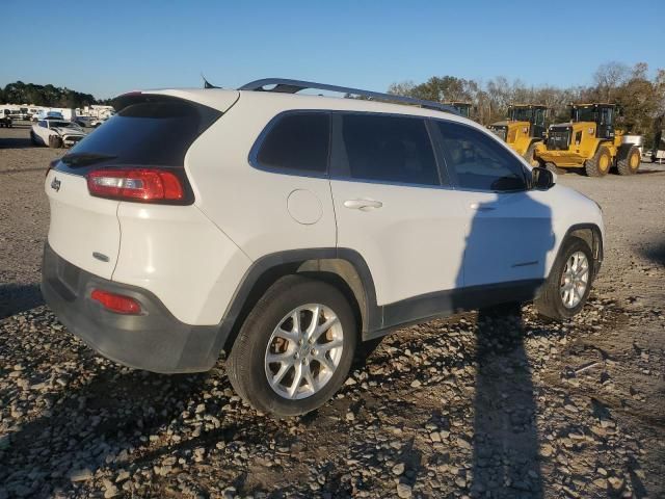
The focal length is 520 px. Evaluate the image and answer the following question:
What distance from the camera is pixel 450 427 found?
9.70 feet

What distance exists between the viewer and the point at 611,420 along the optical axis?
3080mm

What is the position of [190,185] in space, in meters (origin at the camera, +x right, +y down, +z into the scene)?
(-0.66, -0.30, 2.42)

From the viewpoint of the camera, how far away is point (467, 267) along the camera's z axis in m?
3.68

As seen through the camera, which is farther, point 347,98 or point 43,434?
point 347,98

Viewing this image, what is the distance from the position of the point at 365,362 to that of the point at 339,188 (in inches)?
55.9

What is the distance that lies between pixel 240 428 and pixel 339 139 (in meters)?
1.74

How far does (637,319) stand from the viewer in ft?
15.7

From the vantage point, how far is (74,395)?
309 cm

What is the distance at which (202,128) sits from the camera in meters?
2.61

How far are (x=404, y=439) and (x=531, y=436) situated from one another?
28.1 inches

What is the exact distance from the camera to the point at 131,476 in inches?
96.0

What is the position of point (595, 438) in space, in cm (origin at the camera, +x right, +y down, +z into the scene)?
(147, 105, 290)

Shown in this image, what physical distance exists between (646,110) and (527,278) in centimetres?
4115

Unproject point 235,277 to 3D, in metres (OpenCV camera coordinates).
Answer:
(-0.47, 0.13, 2.54)

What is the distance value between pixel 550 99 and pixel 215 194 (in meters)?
58.0

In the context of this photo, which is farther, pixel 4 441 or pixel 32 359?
pixel 32 359

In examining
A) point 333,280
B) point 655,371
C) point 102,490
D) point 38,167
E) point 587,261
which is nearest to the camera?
point 102,490

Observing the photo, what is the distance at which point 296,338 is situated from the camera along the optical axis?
288 centimetres

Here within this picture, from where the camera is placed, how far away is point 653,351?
160 inches

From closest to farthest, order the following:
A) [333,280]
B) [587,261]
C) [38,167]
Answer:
1. [333,280]
2. [587,261]
3. [38,167]

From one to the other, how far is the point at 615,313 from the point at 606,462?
2.64 meters
